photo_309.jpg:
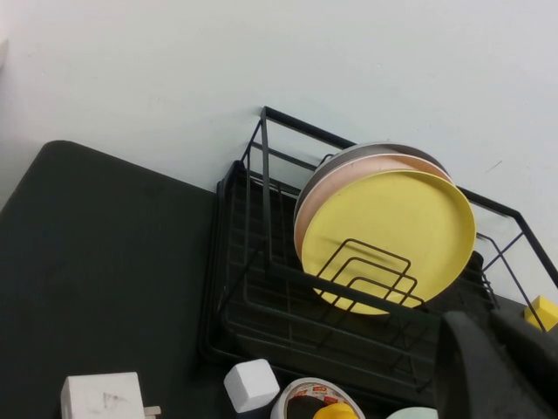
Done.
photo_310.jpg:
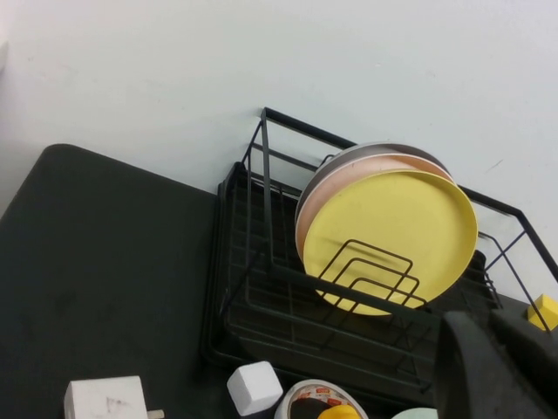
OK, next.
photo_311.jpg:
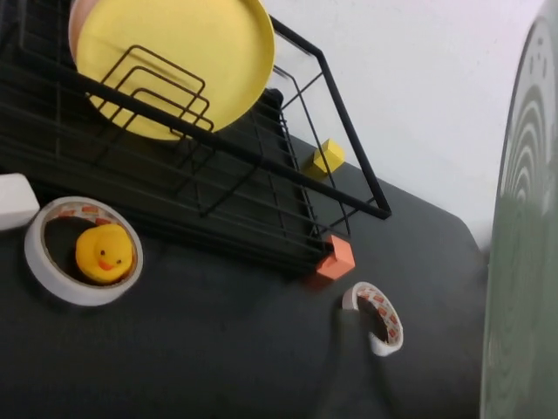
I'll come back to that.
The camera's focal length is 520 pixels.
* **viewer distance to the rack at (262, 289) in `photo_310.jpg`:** 24.2 inches
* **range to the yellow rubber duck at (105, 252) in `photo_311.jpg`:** 17.1 inches
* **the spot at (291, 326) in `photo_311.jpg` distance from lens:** 23.6 inches
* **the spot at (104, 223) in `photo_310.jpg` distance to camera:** 23.8 inches
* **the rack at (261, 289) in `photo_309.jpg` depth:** 24.1 inches
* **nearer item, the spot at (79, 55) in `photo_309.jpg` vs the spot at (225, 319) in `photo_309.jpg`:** the spot at (225, 319) in `photo_309.jpg`
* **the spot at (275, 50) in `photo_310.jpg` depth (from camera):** 26.0 inches
